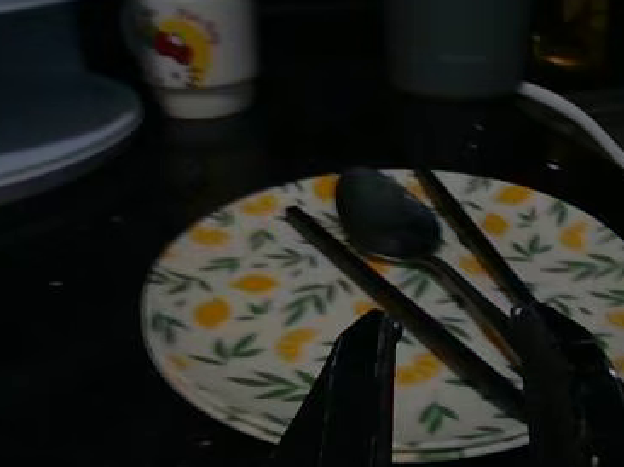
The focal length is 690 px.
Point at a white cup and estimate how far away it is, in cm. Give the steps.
Location: (190, 28)
Edges: (134, 51), (255, 47)
Span in pixels = √((255 − 134)² + (51 − 47)²) = 121 px
Real span ≈ 8.0 cm
Distance = focal length × real span ÷ span in pixels = 690 × 8.0 ÷ 121 = 45.6 cm
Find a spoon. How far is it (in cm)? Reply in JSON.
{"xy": [387, 222], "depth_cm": 29.7}
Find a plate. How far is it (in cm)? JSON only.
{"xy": [246, 309], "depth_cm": 26.0}
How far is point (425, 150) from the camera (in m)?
0.428
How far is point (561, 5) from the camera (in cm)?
59.0
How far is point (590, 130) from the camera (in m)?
0.564
